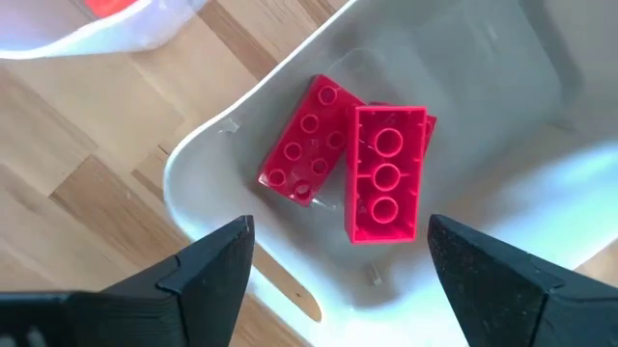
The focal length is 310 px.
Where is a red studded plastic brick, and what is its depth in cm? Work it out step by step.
Position in the image: (307, 149)
Edges: (281, 193), (344, 89)
Size in pixels = sqrt((344 - 281)^2 + (193 - 89)^2) = 122 px
Physical size ≈ 6.2 cm
Distance = focal length * physical size / size in pixels = 310 * 6.2 / 122 = 15.8 cm
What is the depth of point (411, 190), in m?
0.146
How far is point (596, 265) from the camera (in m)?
0.234
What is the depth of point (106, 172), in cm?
17.8
